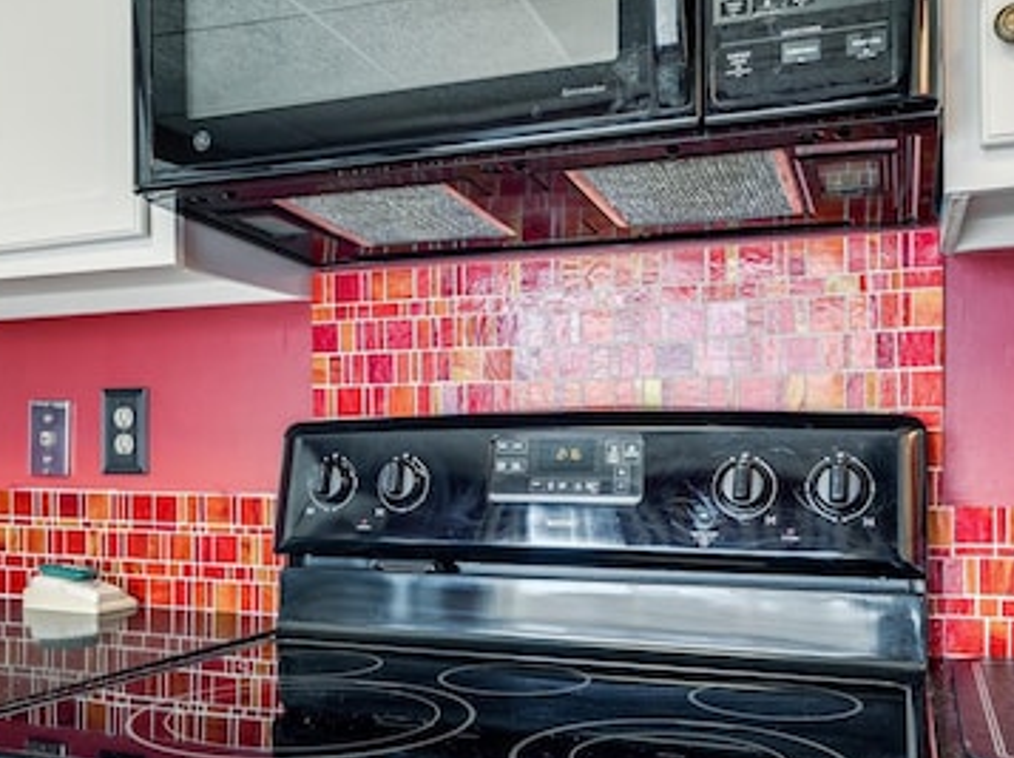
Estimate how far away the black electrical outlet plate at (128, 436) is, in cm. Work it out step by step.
Endpoints: (126, 386), (126, 475)
True size ≈ 13.5 cm
Apparent size = 475 - 386 = 89 px
Focal length ≈ 1080 px
Depth = focal length × true size / apparent size = 1080 × 13.5 / 89 = 163.8 cm
